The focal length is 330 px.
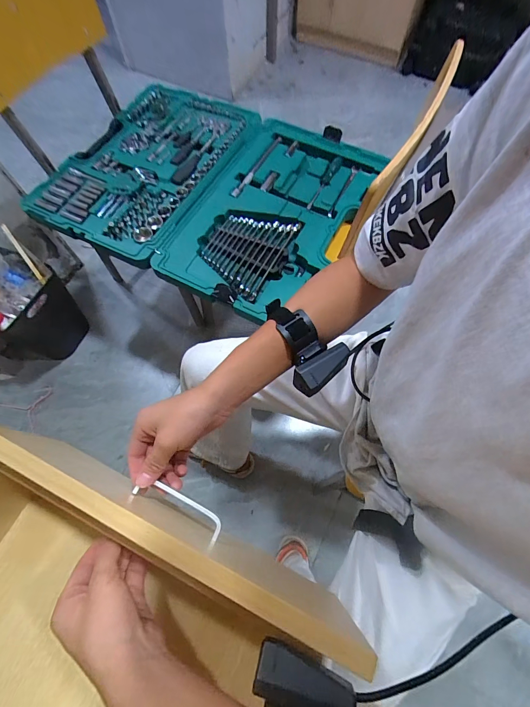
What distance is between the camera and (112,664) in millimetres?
236

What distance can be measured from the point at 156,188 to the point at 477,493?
0.859m

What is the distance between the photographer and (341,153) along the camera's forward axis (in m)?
0.798

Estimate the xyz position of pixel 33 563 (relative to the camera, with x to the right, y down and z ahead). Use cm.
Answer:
(-25.4, 23.0, 35.8)

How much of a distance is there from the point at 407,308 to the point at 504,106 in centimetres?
14.1

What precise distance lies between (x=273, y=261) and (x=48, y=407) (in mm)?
840

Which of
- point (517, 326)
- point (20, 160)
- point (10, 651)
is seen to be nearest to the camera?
point (517, 326)

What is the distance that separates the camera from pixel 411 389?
1.003 feet

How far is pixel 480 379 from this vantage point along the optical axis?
0.211 metres

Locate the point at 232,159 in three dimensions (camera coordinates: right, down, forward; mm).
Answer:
(-81, -480, 806)

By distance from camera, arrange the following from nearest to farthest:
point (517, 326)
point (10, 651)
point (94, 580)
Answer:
point (517, 326) → point (94, 580) → point (10, 651)

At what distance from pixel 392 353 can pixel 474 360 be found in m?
0.111

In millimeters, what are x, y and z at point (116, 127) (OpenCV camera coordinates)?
(-390, -594, 857)

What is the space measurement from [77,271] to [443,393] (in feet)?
4.236

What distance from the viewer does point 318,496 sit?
928 millimetres

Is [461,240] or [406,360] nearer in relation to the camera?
[461,240]

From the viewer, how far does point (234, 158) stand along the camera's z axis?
80.8 cm

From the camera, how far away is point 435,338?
0.859 feet

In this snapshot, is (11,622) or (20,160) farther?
(20,160)

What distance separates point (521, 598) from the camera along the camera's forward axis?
0.727 ft

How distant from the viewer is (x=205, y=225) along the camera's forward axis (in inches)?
28.85

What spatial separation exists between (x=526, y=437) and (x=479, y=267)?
107 mm

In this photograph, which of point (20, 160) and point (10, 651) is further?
point (20, 160)
